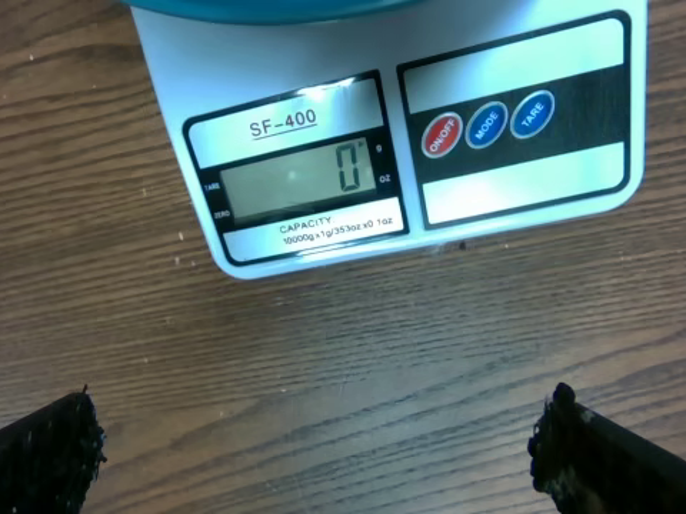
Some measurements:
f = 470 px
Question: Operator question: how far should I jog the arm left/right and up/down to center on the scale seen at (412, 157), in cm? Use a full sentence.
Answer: In the wrist camera view, aligning the jaws with the scale takes a move of 2.9 cm to the right and 3.4 cm up.

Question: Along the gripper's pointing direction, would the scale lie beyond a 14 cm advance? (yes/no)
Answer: no

